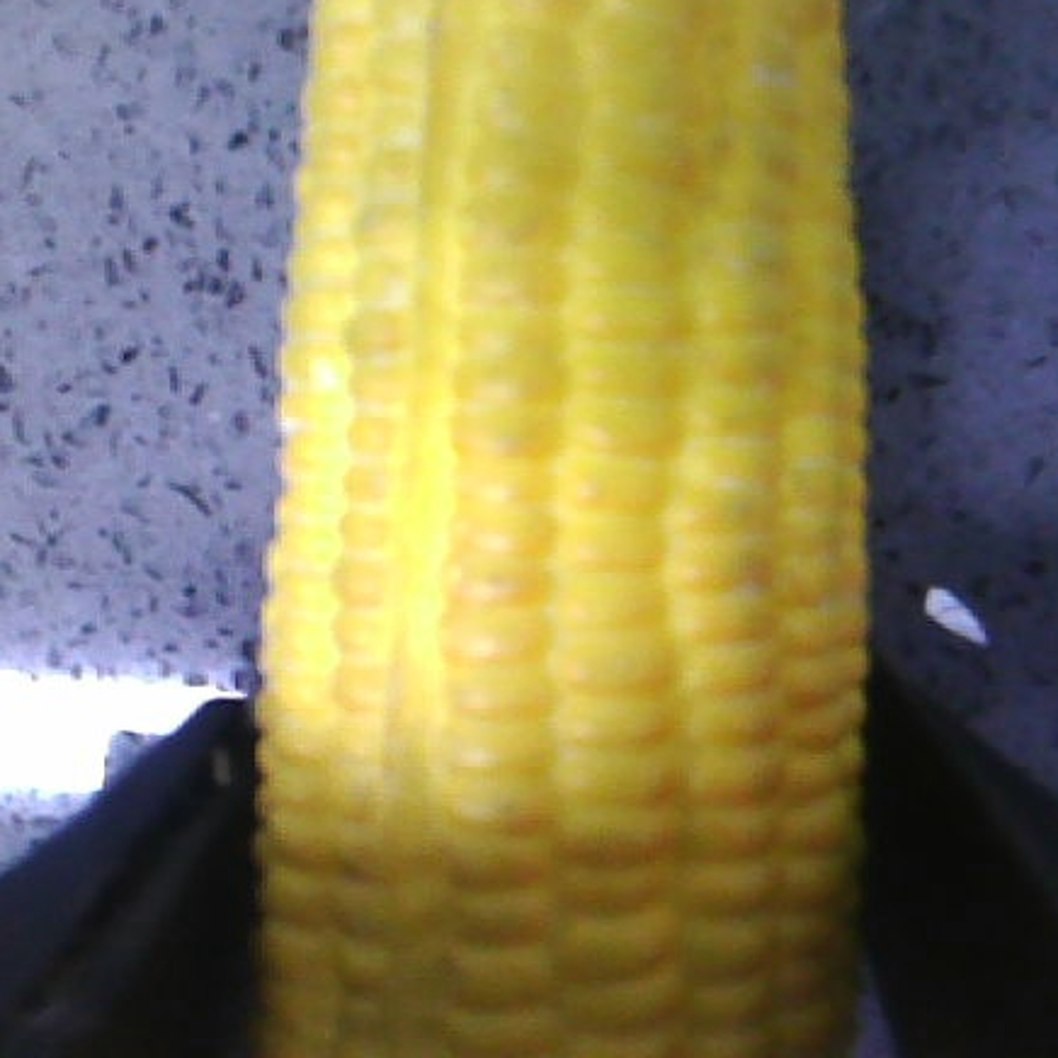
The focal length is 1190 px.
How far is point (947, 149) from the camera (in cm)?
12.9
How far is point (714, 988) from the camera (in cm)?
8.6
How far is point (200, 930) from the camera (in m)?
0.097
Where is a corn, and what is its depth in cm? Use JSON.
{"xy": [569, 603], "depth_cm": 8.4}
